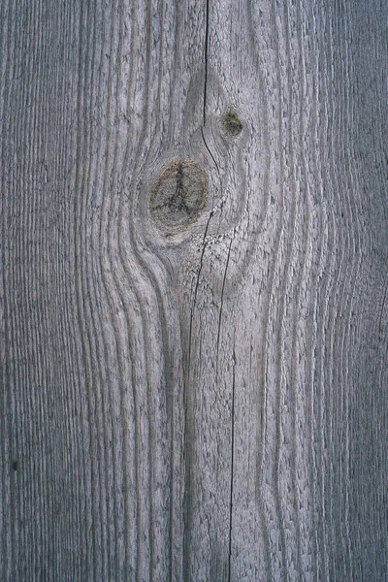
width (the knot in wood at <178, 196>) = 2.2 centimeters
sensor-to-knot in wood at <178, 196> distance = 34.6 centimeters
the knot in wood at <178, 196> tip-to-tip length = 3.1 centimeters
